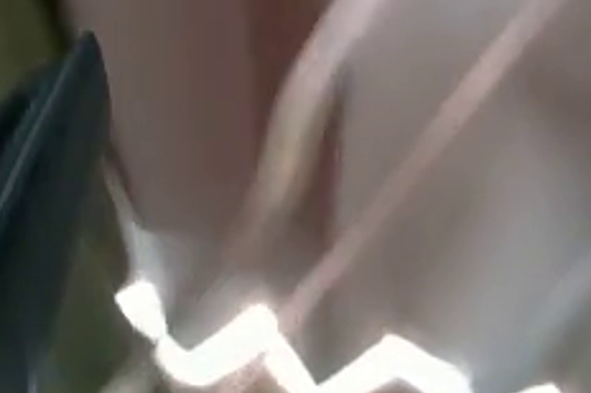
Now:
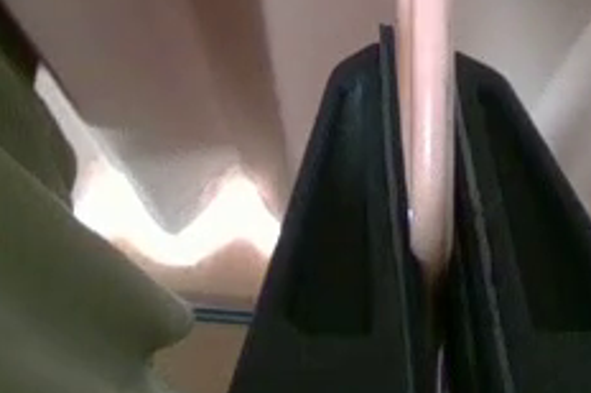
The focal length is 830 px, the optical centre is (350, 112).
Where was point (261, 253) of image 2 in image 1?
out of view
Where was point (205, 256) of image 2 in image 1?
[219, 379]
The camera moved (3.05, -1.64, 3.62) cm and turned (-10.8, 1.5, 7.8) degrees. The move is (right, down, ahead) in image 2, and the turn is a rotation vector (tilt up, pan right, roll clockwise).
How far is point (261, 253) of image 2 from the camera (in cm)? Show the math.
In image 1: out of view, so can't triangulate
Depth by eye ≈ 100.8 cm
